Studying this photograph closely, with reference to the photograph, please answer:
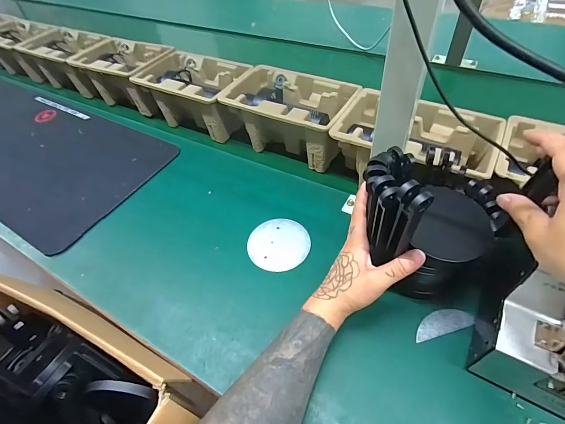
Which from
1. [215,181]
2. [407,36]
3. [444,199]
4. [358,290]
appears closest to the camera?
[407,36]

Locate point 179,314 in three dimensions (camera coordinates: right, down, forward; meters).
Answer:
(-0.139, 0.138, 0.433)

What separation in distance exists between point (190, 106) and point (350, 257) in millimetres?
481

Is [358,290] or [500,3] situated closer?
[358,290]

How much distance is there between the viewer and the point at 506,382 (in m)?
0.344

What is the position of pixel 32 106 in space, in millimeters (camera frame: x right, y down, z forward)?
(-721, -303, 928)

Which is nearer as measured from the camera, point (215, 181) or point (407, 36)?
point (407, 36)

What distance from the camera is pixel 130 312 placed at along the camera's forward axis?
0.438 metres

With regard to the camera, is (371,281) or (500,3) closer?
(371,281)

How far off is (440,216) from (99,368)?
43.5 cm

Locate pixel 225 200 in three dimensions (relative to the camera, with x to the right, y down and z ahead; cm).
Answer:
(-9.7, -2.1, 55.2)

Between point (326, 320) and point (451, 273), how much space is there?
6.83 inches

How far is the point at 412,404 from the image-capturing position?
342 mm

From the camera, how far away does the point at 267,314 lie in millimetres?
414

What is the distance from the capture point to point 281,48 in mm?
2176

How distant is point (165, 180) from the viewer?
0.597 meters

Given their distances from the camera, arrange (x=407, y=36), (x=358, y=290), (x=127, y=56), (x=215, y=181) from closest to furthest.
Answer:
(x=407, y=36)
(x=358, y=290)
(x=215, y=181)
(x=127, y=56)

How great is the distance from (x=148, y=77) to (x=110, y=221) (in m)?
0.316

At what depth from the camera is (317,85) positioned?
60.5 cm

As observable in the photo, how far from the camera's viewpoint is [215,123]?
2.082ft

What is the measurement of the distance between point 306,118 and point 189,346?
1.230 ft

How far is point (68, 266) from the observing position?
0.494m

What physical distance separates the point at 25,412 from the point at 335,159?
549 mm
